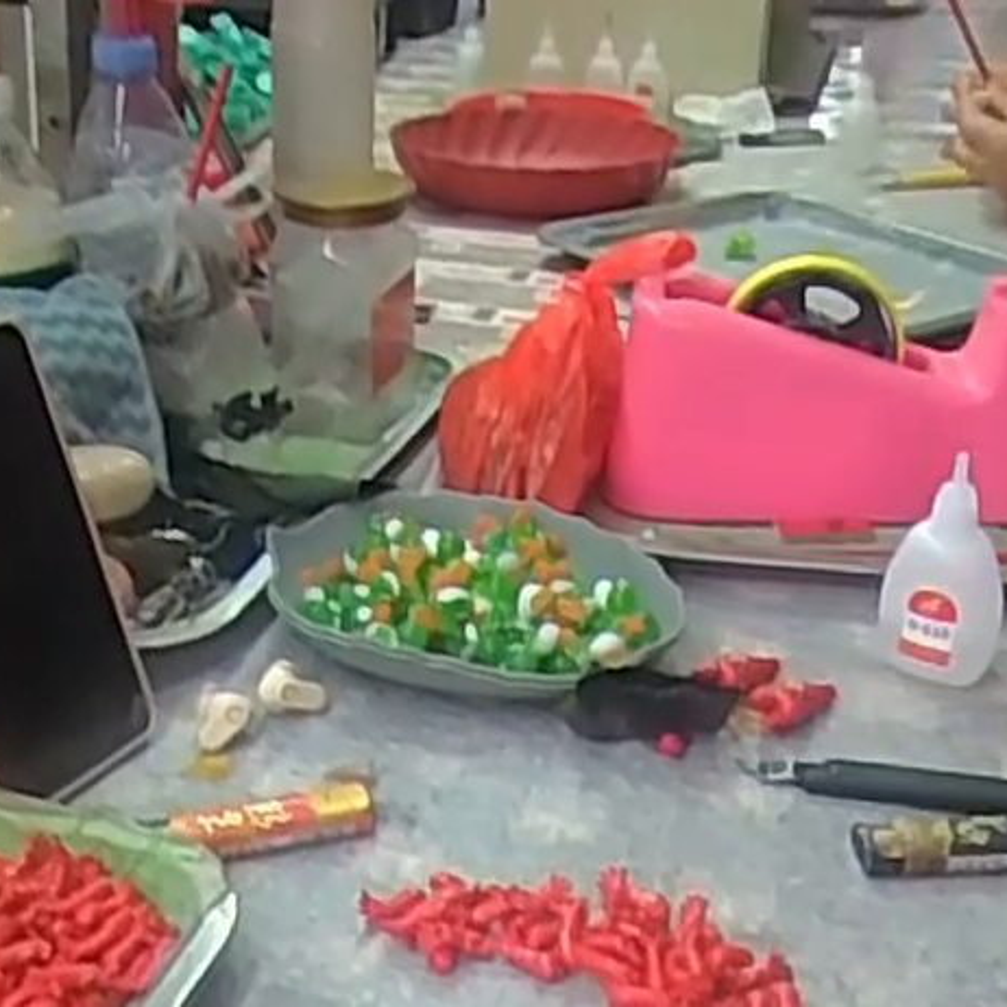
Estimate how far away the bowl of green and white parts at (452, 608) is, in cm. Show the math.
Edges: (273, 571), (686, 619)
Actual size ≈ 17.0 cm
Apparent size = √((686 − 273)² + (619 − 571)²) = 416 px
Focal length ≈ 1530 px
Distance = focal length × actual size ÷ apparent size = 1530 × 17.0 ÷ 416 = 62.5 cm
